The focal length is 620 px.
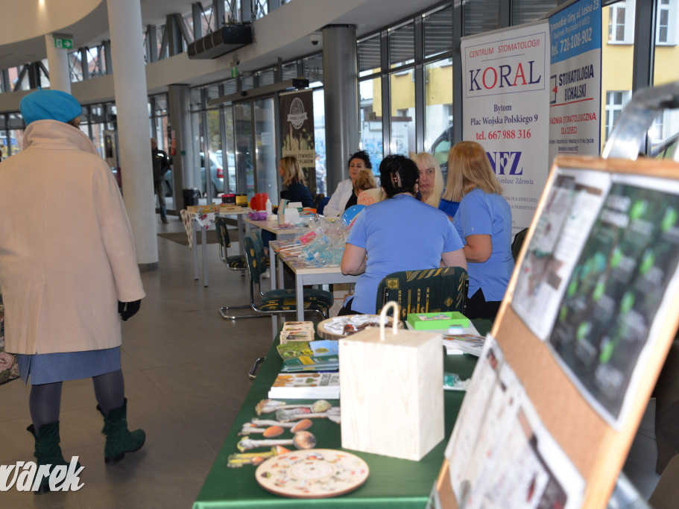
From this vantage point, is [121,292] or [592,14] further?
[592,14]

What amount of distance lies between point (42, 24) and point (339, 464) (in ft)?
44.8

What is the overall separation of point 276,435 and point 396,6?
6677 millimetres

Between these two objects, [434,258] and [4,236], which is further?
[434,258]

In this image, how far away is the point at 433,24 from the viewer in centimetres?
735

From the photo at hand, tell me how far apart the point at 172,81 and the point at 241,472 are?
571 inches

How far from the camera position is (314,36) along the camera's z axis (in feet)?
28.3

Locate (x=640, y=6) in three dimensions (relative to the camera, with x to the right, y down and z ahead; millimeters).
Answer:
(1971, -1625, 4054)

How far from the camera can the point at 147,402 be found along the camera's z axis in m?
3.65

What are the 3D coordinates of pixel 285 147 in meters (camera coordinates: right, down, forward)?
(-0.92, -1.82, 10.58)

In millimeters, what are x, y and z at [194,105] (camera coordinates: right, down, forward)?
(-3727, -3825, 16008)

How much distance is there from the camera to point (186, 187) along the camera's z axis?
15.4m

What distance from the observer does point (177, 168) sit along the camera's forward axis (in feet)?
50.3

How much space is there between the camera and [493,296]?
336 centimetres

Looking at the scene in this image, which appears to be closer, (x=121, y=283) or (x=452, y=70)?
(x=121, y=283)

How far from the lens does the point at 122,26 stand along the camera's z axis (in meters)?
7.77

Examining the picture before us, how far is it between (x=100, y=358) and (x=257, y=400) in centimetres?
131

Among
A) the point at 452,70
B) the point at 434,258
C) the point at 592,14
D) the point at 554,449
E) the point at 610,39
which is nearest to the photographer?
the point at 554,449

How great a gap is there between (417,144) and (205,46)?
17.8 feet

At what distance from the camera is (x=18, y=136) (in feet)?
76.1

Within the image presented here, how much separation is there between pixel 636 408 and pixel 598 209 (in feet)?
0.76

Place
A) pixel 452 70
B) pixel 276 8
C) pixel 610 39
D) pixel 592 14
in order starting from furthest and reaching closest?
pixel 276 8, pixel 452 70, pixel 610 39, pixel 592 14

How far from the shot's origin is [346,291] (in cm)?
469
